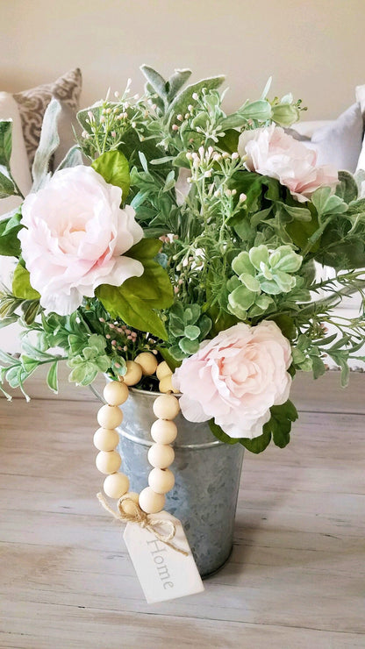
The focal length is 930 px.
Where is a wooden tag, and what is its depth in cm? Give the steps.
Pixel: (162, 562)
Edges: (134, 523), (184, 595)
Size in pixels = sqrt((184 - 134)^2 + (595 - 523)^2) = 88 px
True size ≈ 8.2 cm
Distance = focal length * true size / size in pixels = 930 * 8.2 / 88 = 86.7 cm
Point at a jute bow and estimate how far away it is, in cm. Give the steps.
Pixel: (143, 520)
Edges: (96, 494), (188, 552)
Size in pixels = sqrt((188 - 96)^2 + (552 - 494)^2) = 109 px
True size ≈ 10.1 cm
Distance = focal length * true size / size in pixels = 930 * 10.1 / 109 = 86.2 cm
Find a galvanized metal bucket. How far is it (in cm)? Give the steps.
Pixel: (192, 478)
Edges: (131, 390), (231, 550)
Size in pixels = sqrt((231 - 131)^2 + (550 - 390)^2) = 189 px
True size ≈ 18.2 cm
Distance = focal length * true size / size in pixels = 930 * 18.2 / 189 = 89.6 cm
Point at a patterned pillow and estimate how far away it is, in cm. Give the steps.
Pixel: (40, 103)
Edges: (23, 134), (77, 67)
Size in pixels = sqrt((77 - 23)^2 + (134 - 67)^2) = 86 px
True size ≈ 21.3 cm
Distance = focal length * true size / size in pixels = 930 * 21.3 / 86 = 230.3 cm
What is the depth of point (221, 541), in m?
0.93
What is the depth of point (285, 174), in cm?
76.9
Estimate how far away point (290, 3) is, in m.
2.61
